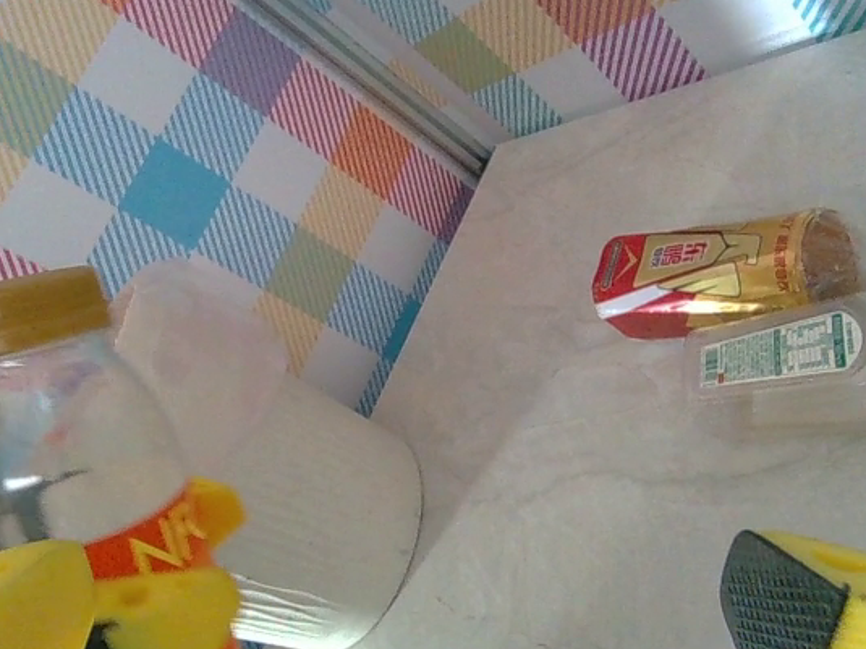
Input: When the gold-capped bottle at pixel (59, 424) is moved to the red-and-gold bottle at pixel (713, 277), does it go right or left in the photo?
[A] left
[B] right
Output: [B]
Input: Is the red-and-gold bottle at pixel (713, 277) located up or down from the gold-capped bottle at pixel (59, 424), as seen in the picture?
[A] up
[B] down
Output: [A]
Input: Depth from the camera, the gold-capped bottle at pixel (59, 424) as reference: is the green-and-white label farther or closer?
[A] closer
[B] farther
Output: [B]
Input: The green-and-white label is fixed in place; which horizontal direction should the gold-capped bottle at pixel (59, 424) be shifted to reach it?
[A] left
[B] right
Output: [B]
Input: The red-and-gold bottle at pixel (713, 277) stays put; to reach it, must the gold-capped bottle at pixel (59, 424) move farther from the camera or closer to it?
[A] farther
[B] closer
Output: [A]
